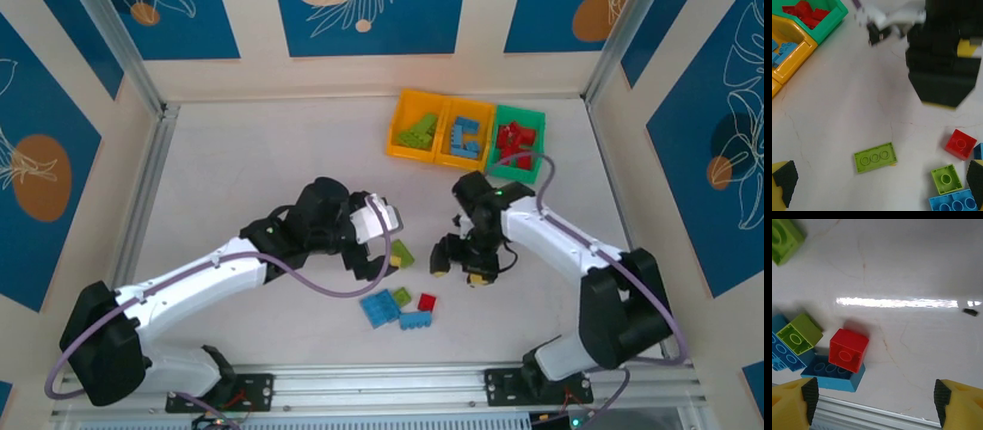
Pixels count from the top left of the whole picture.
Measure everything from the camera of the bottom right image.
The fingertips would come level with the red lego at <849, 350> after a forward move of 6.3 cm.
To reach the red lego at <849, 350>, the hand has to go left.
